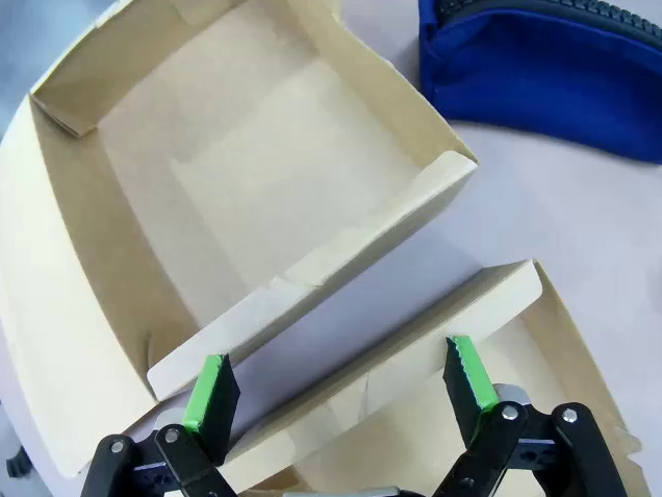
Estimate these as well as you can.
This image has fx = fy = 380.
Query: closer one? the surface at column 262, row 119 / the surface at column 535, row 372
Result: the surface at column 535, row 372
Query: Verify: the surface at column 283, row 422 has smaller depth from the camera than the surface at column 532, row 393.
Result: yep
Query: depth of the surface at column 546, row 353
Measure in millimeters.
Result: 208 mm
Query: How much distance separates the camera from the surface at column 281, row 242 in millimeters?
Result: 249 mm
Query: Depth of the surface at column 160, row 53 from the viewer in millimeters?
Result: 267 mm
